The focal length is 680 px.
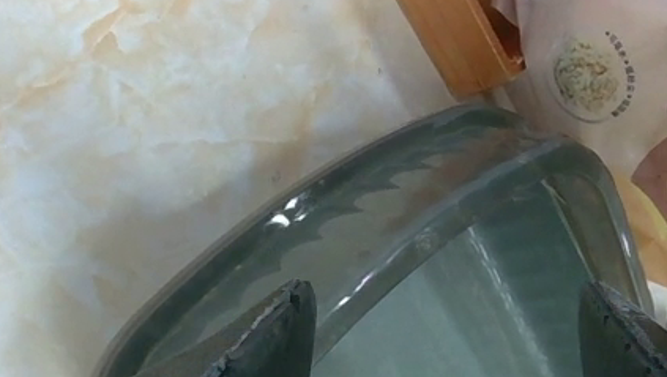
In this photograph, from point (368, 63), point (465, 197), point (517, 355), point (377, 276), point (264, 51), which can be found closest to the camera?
point (377, 276)

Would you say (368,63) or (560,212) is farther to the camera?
(368,63)

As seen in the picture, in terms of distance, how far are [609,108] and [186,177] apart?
0.209 m

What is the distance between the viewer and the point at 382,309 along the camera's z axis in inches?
14.20

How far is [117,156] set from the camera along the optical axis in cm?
30.5

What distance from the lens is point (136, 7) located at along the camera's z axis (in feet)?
1.037

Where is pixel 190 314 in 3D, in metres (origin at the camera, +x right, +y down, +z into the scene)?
(-0.049, 0.044, 0.246)

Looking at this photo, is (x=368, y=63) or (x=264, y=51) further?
(x=368, y=63)

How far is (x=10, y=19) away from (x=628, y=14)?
267 mm

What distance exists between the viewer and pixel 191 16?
0.328 meters

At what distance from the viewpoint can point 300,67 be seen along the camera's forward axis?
354 mm

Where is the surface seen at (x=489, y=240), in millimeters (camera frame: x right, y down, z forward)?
(91, 30, 386)

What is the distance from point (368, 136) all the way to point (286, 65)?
0.187 feet

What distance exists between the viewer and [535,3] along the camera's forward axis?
0.366 metres

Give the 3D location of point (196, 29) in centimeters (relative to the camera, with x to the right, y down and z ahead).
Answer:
(-6.1, -7.3, 32.9)

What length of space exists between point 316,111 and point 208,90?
0.056m

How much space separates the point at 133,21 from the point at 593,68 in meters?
0.217

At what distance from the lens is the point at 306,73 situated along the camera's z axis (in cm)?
35.5

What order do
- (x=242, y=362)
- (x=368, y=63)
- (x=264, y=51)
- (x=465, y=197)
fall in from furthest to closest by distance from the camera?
(x=368, y=63) > (x=264, y=51) > (x=465, y=197) > (x=242, y=362)

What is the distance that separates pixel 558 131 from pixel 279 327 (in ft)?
0.936

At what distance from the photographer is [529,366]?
408mm

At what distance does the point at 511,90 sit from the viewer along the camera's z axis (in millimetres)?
388

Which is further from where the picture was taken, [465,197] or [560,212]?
[560,212]
